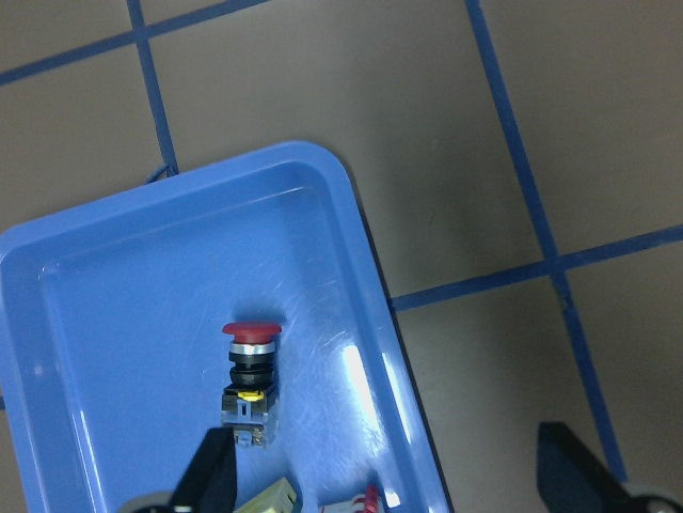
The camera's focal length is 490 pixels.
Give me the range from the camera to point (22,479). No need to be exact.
It's about 32 centimetres away.
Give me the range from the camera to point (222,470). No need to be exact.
It's about 13 centimetres away.
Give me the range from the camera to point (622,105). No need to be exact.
It's about 33 centimetres away.
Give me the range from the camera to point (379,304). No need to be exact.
It's about 31 centimetres away.
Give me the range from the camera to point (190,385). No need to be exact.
It's about 34 centimetres away.
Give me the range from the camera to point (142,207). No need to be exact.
It's about 33 centimetres away.
